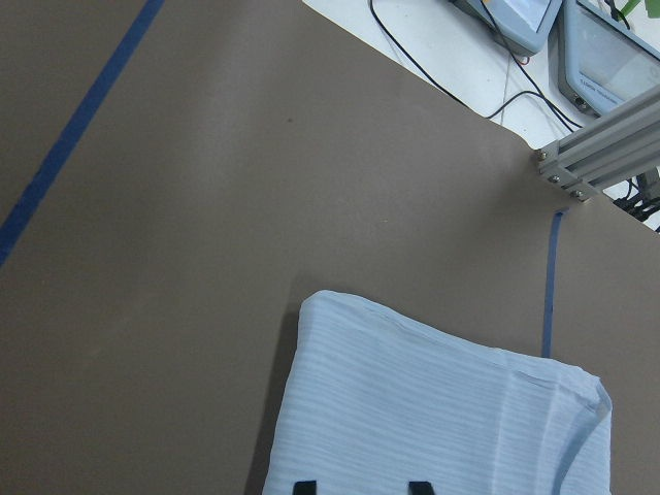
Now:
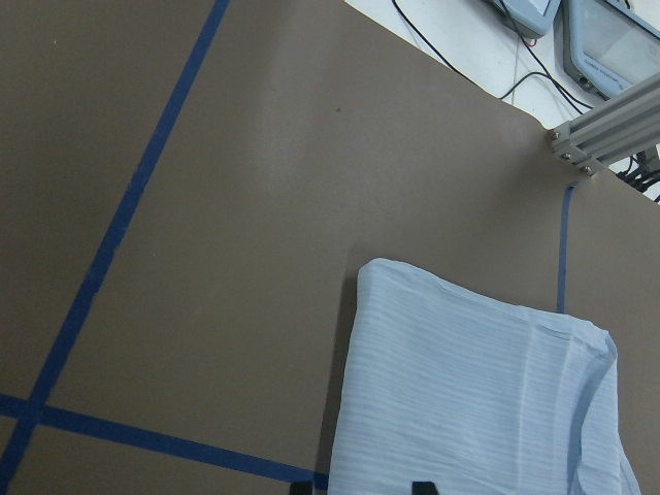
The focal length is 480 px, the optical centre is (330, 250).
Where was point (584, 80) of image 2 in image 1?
[580, 101]
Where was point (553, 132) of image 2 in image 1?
[540, 152]
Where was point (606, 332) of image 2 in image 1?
[598, 379]
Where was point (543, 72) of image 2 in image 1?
[536, 91]
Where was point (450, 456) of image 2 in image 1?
out of view
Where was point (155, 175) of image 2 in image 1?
[53, 188]
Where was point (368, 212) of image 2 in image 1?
[318, 237]
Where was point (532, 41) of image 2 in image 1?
[525, 59]
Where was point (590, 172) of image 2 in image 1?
[581, 197]
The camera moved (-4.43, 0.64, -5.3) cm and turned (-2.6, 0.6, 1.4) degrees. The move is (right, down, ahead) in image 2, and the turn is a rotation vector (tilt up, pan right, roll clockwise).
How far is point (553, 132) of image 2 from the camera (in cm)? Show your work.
Same point in image 1: (540, 152)
Lens distortion: small
Without the rotation = (540, 152) rotated by (2.6, -0.6, -1.4) degrees = (533, 124)
Shift in x = 533 - 553 = -20 px
Pixels from centre = 533 - 330 = 203 px
Depth = (focal length * move right - pixels from centre * move ahead) / shift = (480 * (-4.43) - 203 * (-5.3)) / (-20) = (-2126.4 - (-1075.9)) / (-20) = -1050.5 / (-20) = 52.5 cm
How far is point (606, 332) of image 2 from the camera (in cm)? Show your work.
Same point in image 1: (598, 379)
Lens distortion: small
Without the rotation = (598, 379) rotated by (2.6, -0.6, -1.4) degrees = (591, 349)
Shift in y = 349 - 332 = 17 px
Pixels from centre = 349 - 250 = 99 px
Depth = (focal length * move down - pixels from centre * move ahead) / shift = (480 * 0.64 - 99 * (-5.3)) / 17 = (307.2 - (-524.7)) / 17 = 831.9 / 17 = 48.9 cm
